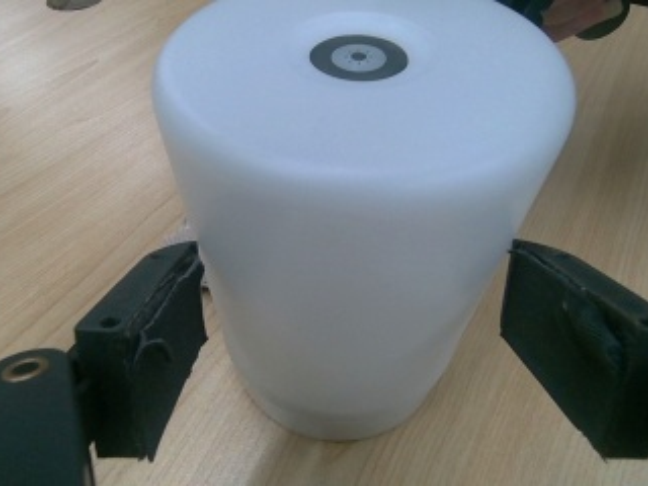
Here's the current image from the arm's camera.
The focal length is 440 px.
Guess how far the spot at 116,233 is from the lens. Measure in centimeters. 21 centimeters
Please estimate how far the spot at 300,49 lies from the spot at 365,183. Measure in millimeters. 45 millimeters
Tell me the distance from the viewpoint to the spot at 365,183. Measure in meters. 0.06 meters
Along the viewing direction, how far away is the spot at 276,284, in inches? 3 inches
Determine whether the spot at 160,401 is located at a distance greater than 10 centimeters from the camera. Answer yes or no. No
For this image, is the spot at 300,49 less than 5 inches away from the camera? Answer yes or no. Yes
